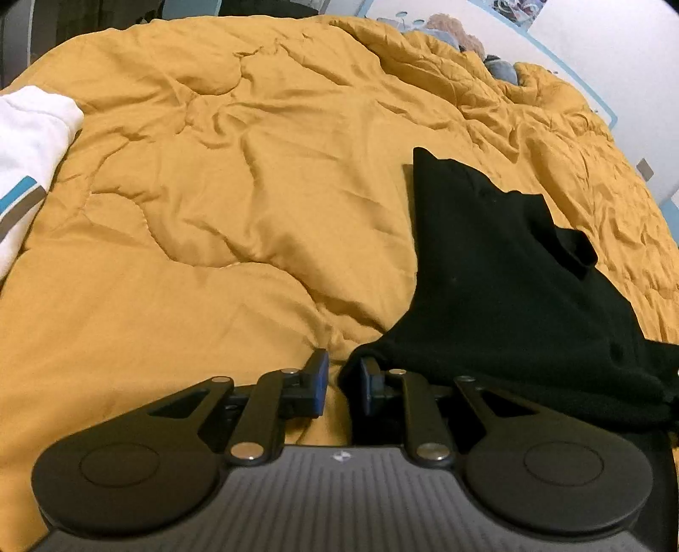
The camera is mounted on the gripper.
Range to the mustard comforter at [233, 191], in centimetres? No need to be exact. Reply in plain English.

From the lens, the mustard comforter at [233, 191] is about 18 cm away.

So which is further, the black garment at [509, 276] or point [487, 348]? Reply in plain English.

Of the black garment at [509, 276] and point [487, 348], the one farther from the camera is the black garment at [509, 276].

What is the distance between the camera and point [269, 19], in centimetres? No need to be exact. Reply in plain English.

The camera sees point [269, 19] at a depth of 40 cm.

Roughly how much farther back than point [604, 294] is point [433, 111], in centimetres? No need to be exact. Reply in plain English.

The extra depth of point [433, 111] over point [604, 294] is 9 cm.

Of point [150, 150] and point [293, 38], which is a longer way from the camera? Reply in plain English.

Measured from the camera, the farther of point [150, 150] and point [293, 38] is point [293, 38].

